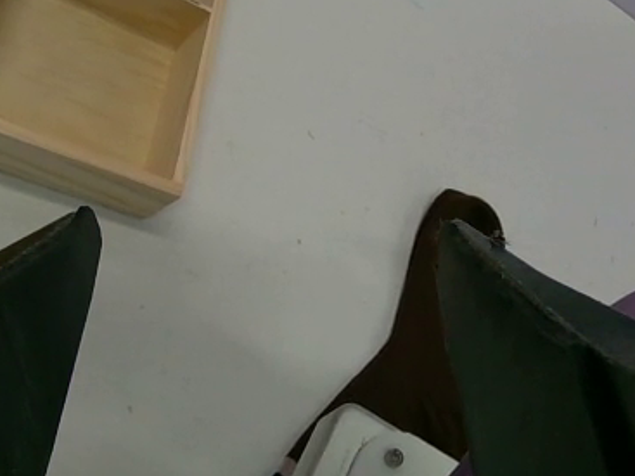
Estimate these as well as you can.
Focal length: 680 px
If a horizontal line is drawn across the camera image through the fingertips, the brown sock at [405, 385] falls below it.
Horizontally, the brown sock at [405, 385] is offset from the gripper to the right.
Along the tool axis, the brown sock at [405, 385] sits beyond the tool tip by 79 mm.
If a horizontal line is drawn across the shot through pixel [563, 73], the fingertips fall below it.
